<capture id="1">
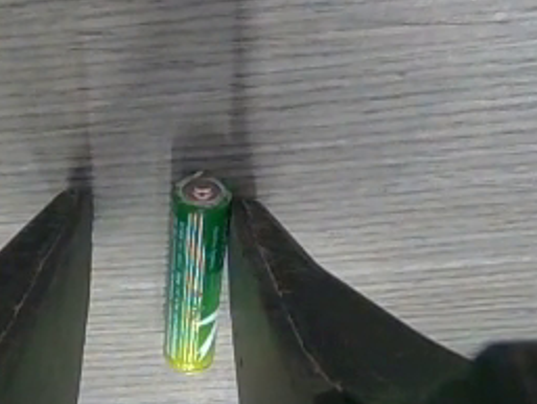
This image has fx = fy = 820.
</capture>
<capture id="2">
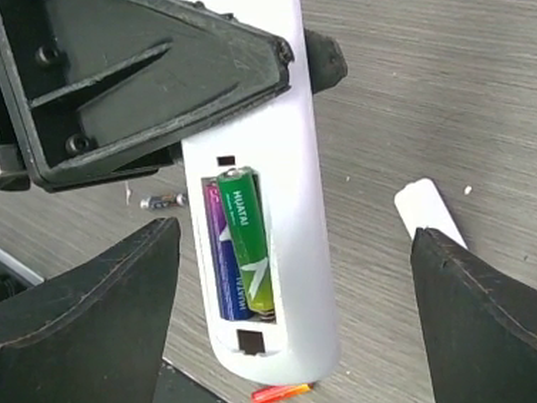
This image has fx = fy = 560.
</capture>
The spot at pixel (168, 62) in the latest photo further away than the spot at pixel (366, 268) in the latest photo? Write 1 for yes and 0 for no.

0

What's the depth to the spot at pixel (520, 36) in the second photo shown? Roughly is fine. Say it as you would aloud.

thirty-three centimetres

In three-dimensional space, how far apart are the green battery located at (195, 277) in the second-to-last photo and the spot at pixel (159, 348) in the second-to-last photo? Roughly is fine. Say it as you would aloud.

three centimetres

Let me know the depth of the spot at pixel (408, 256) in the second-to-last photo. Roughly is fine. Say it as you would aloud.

sixteen centimetres

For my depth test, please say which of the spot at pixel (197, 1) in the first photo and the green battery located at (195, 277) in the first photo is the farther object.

the green battery located at (195, 277) in the first photo

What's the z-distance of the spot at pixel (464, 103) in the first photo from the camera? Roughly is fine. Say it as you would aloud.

fourteen centimetres

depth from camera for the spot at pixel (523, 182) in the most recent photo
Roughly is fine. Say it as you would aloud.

thirty-two centimetres

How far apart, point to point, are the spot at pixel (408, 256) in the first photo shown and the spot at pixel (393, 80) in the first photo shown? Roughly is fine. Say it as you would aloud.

four centimetres

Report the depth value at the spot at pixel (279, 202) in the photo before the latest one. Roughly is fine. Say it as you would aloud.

fifteen centimetres

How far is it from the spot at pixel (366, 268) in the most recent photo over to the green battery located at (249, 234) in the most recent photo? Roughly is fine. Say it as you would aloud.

twenty-one centimetres

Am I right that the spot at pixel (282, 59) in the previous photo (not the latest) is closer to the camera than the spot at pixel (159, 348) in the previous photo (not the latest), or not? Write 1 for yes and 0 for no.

1

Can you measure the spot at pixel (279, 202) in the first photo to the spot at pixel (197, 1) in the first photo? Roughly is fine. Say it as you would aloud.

four centimetres

